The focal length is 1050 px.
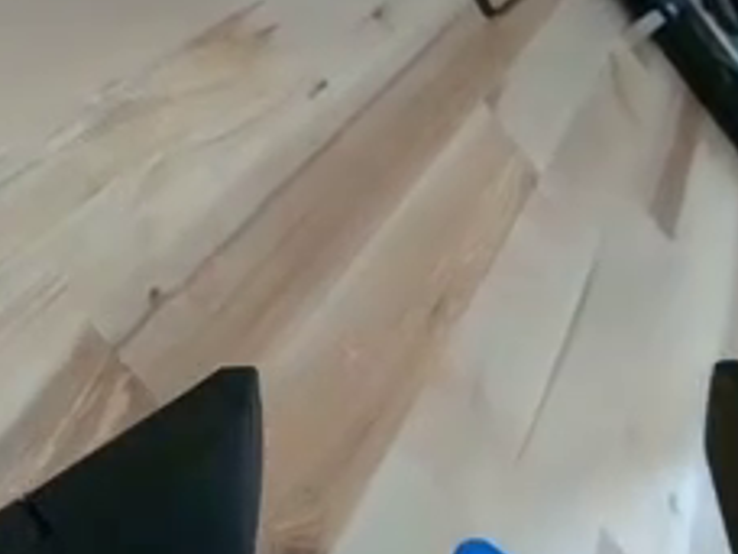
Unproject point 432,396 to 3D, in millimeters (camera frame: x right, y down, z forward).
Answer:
(21, 39, 348)

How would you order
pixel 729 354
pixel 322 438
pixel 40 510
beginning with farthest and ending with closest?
pixel 729 354, pixel 322 438, pixel 40 510

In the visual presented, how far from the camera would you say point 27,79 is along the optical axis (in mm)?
281

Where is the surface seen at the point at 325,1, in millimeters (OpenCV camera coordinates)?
(-18, -112, 421)

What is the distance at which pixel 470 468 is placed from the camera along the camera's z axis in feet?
1.129

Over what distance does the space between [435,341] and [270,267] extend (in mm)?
74

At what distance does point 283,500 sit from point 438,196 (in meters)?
0.171

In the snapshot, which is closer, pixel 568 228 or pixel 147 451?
pixel 147 451

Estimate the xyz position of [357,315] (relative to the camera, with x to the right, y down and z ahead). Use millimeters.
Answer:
(-4, 12, 338)

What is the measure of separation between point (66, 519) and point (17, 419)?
0.170 m

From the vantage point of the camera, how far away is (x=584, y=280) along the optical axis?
471mm

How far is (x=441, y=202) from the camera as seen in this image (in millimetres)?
411

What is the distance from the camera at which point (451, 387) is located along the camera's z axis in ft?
1.173

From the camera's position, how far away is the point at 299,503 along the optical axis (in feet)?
0.924

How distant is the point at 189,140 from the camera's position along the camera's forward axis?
1.045 ft

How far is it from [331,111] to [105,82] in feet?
0.337

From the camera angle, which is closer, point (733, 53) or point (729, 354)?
point (729, 354)

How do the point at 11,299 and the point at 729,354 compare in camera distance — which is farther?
the point at 729,354

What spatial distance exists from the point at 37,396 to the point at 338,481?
0.093m

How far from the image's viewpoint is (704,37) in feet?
2.476

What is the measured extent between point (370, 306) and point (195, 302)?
0.076m

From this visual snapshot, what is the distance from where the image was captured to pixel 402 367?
1.123 ft

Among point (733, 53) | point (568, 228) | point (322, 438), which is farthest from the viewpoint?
point (733, 53)
